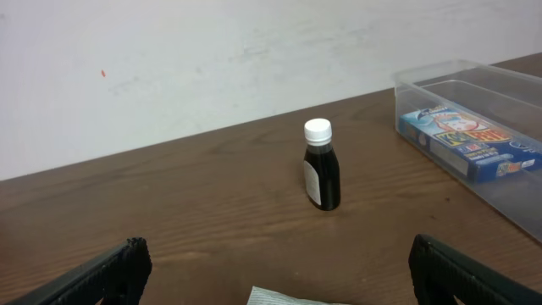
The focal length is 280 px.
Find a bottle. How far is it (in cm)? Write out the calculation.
Pixel: (323, 178)
Opposite edges: (304, 165), (337, 163)
Apparent size = √((337 − 304)² + (165 − 163)²) = 33 px
Real size ≈ 3.9 cm
Distance = focal length × real size ÷ apparent size = 280 × 3.9 ÷ 33 = 33.1 cm
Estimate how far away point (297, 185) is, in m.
0.400
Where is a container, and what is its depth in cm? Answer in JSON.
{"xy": [472, 127], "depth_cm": 32.7}
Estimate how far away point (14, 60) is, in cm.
48.5
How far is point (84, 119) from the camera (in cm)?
55.3
